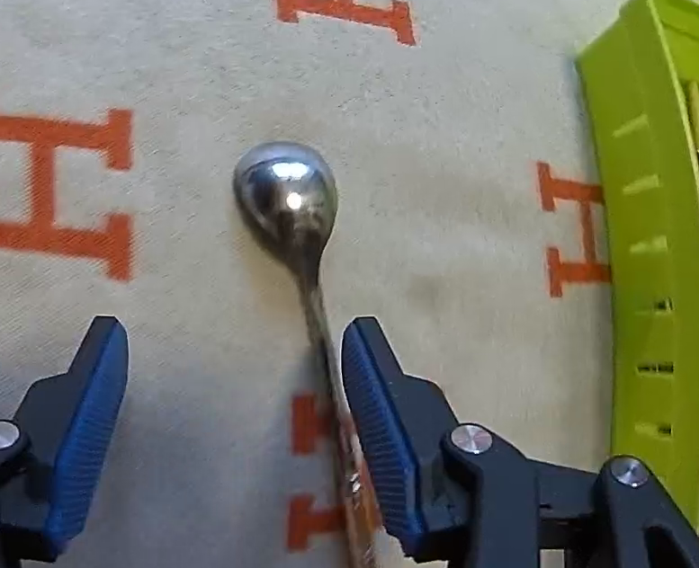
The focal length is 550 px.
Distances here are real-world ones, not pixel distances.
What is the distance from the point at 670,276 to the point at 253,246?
5.25 inches

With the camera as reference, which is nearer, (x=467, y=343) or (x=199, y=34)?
(x=199, y=34)

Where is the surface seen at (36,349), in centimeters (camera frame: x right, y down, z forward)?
(-7.5, 1.8, 12.0)

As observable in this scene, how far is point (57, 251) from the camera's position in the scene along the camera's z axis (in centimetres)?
12.3

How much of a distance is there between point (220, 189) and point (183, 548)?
0.317 feet

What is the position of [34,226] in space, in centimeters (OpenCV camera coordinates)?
(-7.7, -1.3, 12.1)

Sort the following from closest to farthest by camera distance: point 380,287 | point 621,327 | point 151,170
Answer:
point 151,170, point 380,287, point 621,327

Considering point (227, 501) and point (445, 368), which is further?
point (445, 368)

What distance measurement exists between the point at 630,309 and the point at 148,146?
167 mm

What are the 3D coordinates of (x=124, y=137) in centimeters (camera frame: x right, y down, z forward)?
(-5.8, -3.7, 13.1)

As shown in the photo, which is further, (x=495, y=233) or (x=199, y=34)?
(x=495, y=233)

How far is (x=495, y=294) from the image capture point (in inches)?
6.65

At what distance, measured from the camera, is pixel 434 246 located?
162mm

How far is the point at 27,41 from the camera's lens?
121mm

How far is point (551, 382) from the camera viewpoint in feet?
0.577

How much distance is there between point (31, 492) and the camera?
0.224 ft

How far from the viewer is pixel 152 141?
0.133m

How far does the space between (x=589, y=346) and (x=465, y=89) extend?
0.322 ft

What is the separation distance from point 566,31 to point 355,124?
0.358 feet

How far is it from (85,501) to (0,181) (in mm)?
86

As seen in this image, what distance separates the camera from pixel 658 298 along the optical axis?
0.167 metres

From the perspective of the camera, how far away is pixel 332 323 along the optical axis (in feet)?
0.487

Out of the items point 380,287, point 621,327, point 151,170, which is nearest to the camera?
point 151,170
